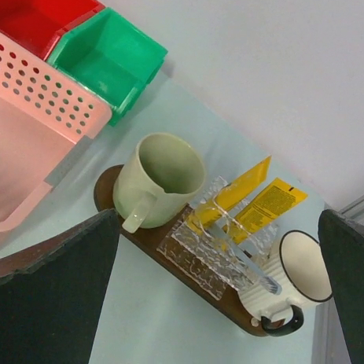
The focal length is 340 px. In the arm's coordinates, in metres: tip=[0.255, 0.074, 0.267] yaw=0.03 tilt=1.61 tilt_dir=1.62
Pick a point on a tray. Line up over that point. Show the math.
Tray: at (153, 245)
Going straight down, the gripper lands at: (75, 352)
Error right in the picture ≈ 0.054 m
Error up in the picture ≈ 0.122 m
Picture right, in the arm's axes = (cos(yaw), sin(yaw)) = (cos(0.03), sin(0.03)) = (1.000, 0.030)
Picture up, in the arm's axes = (-sin(yaw), cos(yaw)) = (-0.030, 1.000)
Move = error right × picture right + error up × picture up = 0.054 × (1.000, 0.030) + 0.122 × (-0.030, 1.000) = (0.050, 0.124) m
New position = tip + move = (0.255, 0.074) + (0.050, 0.124) = (0.305, 0.198) m
Length of the move = √(0.050² + 0.124²) = 0.134 m
Lined up to begin with (within 0.02 m)? 0.134 ≥ 0.02, so no
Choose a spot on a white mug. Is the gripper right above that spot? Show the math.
White mug: at (303, 262)
Going straight down, the gripper lands at: (75, 352)
Error right in the picture ≈ 0.225 m
Error up in the picture ≈ 0.114 m
Picture right, in the arm's axes = (cos(yaw), sin(yaw)) = (cos(0.03), sin(0.03)) = (1.000, 0.030)
Picture up, in the arm's axes = (-sin(yaw), cos(yaw)) = (-0.030, 1.000)
Move = error right × picture right + error up × picture up = 0.225 × (1.000, 0.030) + 0.114 × (-0.030, 1.000) = (0.222, 0.121) m
New position = tip + move = (0.255, 0.074) + (0.222, 0.121) = (0.477, 0.195) m
Length of the move = √(0.222² + 0.121²) = 0.253 m
Lined up (within 0.02 m)? 0.253 ≥ 0.02, so no
